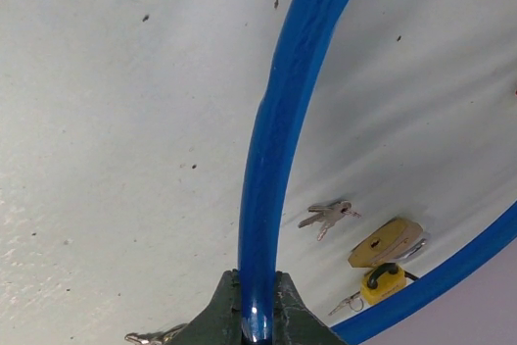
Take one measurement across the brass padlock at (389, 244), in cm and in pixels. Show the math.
Actual size ≈ 6.3 cm
Edges: (356, 267), (419, 225)
Size in pixels = sqrt((419 - 356)^2 + (267 - 225)^2) = 76 px
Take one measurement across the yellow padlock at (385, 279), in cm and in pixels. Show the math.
Actual size ≈ 5.0 cm
Edges: (361, 294), (402, 270)
Size in pixels = sqrt((402 - 361)^2 + (294 - 270)^2) = 48 px
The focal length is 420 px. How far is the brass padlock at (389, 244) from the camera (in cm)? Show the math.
Distance = focal length * actual size / size in pixels = 420 * 6.3 / 76 = 34.8 cm
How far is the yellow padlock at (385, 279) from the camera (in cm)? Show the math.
Distance = focal length * actual size / size in pixels = 420 * 5.0 / 48 = 43.8 cm
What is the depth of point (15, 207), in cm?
13.4
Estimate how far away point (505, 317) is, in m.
0.733
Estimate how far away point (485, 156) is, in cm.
31.5
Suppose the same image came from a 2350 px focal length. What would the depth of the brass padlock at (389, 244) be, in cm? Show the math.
Distance = focal length * actual size / size in pixels = 2350 * 6.3 / 76 = 194.8 cm
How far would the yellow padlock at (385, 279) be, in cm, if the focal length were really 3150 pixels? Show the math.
Distance = focal length * actual size / size in pixels = 3150 * 5.0 / 48 = 328.1 cm
